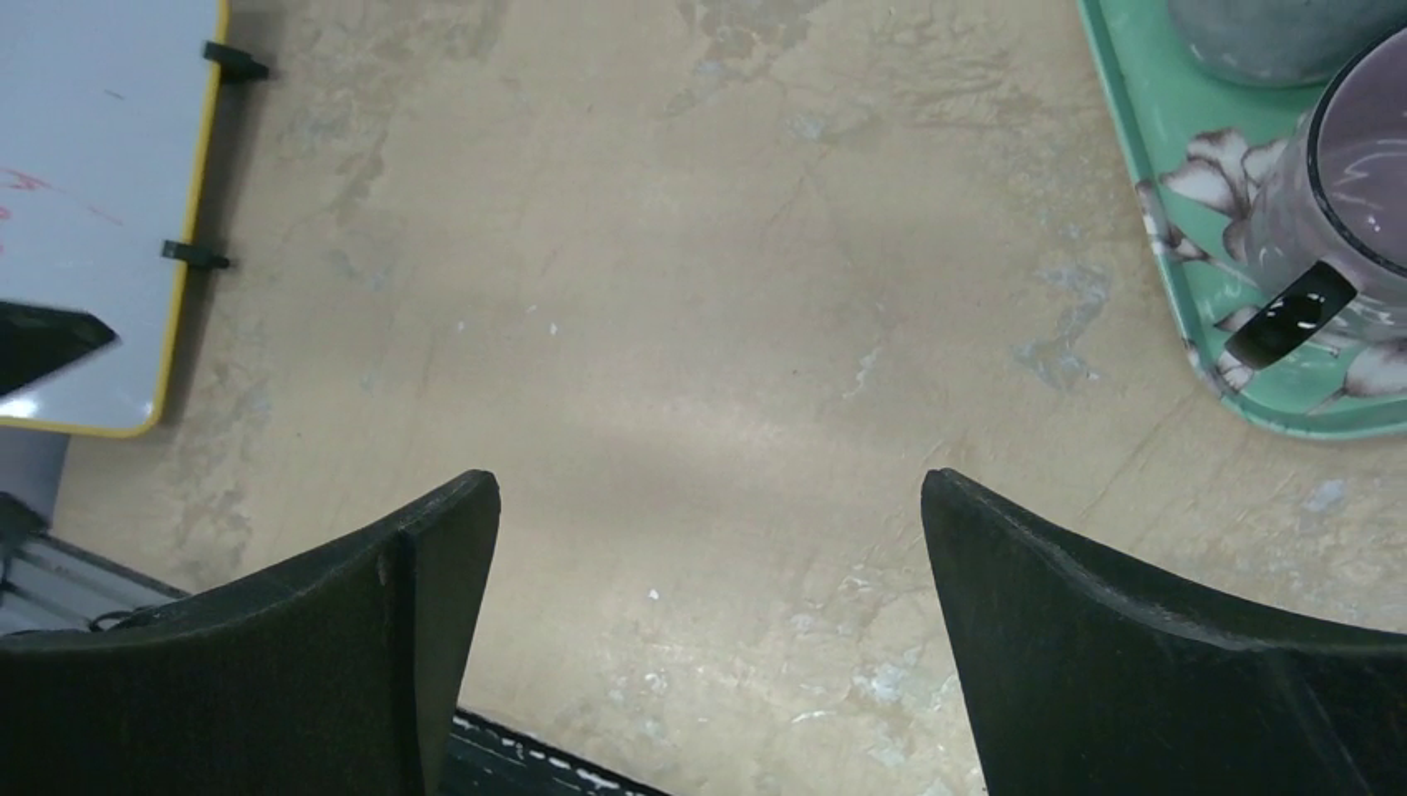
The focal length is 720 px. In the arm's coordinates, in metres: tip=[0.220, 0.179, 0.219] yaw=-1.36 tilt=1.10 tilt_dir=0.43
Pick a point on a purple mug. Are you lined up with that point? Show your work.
Purple mug: pixel (1353, 183)
Where the gripper would land, going straight down: (894, 505)
Offset right in the picture ≈ 0.185 m
Offset up in the picture ≈ 0.122 m
Picture right, in the arm's axes = (cos(yaw), sin(yaw)) = (cos(-1.36), sin(-1.36)) = (0.209, -0.978)
Picture up, in the arm's axes = (-sin(yaw), cos(yaw)) = (0.978, 0.209)
Move = offset right × picture right + offset up × picture up = 0.185 × (0.209, -0.978) + 0.122 × (0.978, 0.209) = (0.158, -0.155) m
Goal = tip + move = (0.220, 0.179) + (0.158, -0.155) = (0.378, 0.024) m
Length of the move = √(0.158² + (-0.155)²) = 0.221 m
Lined up (within 0.02 m)? 0.221 ≥ 0.02, so no
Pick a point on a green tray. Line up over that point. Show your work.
Green tray: pixel (1145, 116)
Where the gripper would land, going straight down: (894, 505)
Offset right in the picture ≈ 0.117 m
Offset up in the picture ≈ 0.166 m
Picture right, in the arm's axes = (cos(yaw), sin(yaw)) = (cos(-1.36), sin(-1.36)) = (0.209, -0.978)
Picture up, in the arm's axes = (-sin(yaw), cos(yaw)) = (0.978, 0.209)
Move = offset right × picture right + offset up × picture up = 0.117 × (0.209, -0.978) + 0.166 × (0.978, 0.209) = (0.187, -0.080) m
Goal = tip + move = (0.220, 0.179) + (0.187, -0.080) = (0.407, 0.099) m
Length of the move = √(0.187² + (-0.080)²) = 0.203 m
Lined up already (within 0.02 m)? 0.203 ≥ 0.02, so no
